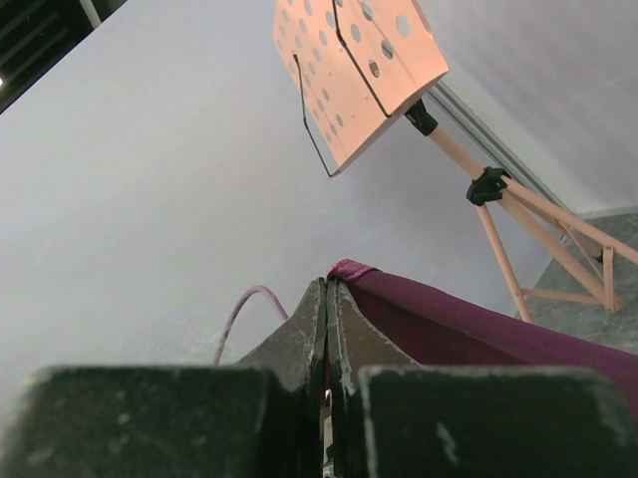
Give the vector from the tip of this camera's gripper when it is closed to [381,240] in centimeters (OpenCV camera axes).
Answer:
(12.0, -1.4, 69.8)

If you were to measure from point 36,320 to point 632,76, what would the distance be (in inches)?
38.86

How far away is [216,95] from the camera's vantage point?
2.601 ft

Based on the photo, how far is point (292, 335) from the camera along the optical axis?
3.81 inches

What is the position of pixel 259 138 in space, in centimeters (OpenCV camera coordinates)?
(-10.9, -18.6, 80.7)

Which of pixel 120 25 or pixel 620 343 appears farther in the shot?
pixel 120 25

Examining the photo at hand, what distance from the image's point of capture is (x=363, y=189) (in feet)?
2.771

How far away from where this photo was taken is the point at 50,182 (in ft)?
2.393

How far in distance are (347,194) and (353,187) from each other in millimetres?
19

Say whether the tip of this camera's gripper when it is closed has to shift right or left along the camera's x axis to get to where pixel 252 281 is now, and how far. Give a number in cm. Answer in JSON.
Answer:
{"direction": "left", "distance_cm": 12.3}

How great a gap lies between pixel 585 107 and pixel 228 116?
2.010 feet

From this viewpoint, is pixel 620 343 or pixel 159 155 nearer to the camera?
pixel 620 343

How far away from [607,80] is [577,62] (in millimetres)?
51

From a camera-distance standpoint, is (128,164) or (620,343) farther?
(128,164)

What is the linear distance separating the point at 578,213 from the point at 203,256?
765 mm

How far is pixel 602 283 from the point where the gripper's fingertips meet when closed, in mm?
602

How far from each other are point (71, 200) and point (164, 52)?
307 mm

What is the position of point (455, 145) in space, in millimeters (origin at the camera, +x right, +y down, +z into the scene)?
(180, -123, 562)

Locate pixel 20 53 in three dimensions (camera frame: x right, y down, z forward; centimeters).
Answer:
(-167.3, -104.4, 245.8)

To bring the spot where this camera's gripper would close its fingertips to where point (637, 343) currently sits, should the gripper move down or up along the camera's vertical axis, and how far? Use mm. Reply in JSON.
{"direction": "down", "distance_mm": 124}

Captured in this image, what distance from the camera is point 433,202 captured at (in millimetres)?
875

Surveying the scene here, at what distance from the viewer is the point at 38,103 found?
732 millimetres

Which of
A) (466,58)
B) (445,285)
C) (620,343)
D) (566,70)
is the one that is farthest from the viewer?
(445,285)

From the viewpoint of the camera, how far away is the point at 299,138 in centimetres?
82.3

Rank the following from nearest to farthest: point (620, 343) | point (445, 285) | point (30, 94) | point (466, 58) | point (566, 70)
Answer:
1. point (620, 343)
2. point (566, 70)
3. point (30, 94)
4. point (466, 58)
5. point (445, 285)

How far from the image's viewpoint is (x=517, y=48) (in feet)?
2.280

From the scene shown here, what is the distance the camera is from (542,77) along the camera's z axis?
0.706 m
